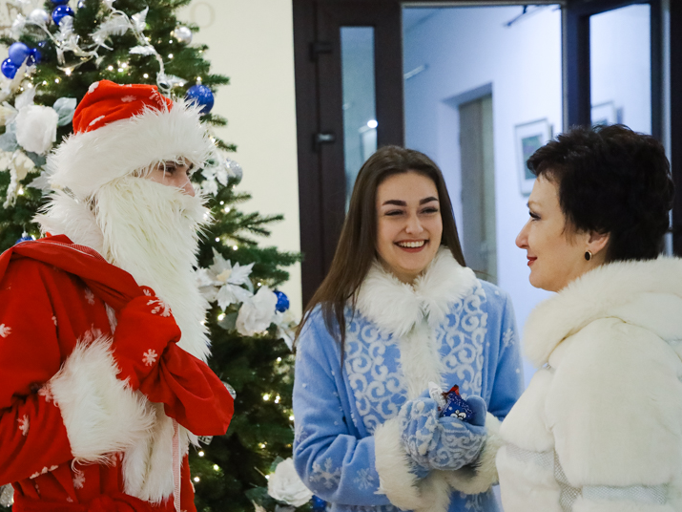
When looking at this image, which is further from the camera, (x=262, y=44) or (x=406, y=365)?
(x=262, y=44)

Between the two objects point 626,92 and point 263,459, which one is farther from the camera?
point 626,92

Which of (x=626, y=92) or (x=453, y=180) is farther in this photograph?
(x=453, y=180)

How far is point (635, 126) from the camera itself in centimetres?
406

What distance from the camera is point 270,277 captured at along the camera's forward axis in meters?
2.22

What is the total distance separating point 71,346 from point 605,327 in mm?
841

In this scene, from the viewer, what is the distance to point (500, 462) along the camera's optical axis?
1208 mm

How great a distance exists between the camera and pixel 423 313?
1597 millimetres

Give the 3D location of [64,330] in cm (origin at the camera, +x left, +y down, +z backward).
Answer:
(44, 12, -112)

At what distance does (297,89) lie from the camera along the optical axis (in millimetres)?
3654

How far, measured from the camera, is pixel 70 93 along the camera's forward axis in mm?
1975

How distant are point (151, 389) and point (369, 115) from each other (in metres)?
2.83

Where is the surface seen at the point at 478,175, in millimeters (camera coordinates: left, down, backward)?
(-1222, -716, -6386)

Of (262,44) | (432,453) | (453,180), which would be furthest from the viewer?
(453,180)

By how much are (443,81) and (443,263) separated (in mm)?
5056

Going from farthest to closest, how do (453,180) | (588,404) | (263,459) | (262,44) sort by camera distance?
(453,180) > (262,44) > (263,459) > (588,404)

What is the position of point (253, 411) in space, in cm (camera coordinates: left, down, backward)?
(27, 47, -215)

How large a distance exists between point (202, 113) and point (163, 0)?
361 mm

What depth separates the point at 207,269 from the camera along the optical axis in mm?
2074

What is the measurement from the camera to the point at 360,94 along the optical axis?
3774 mm

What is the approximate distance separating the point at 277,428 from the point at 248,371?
0.19 meters

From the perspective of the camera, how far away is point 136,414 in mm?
1142

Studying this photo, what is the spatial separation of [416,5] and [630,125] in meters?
1.37
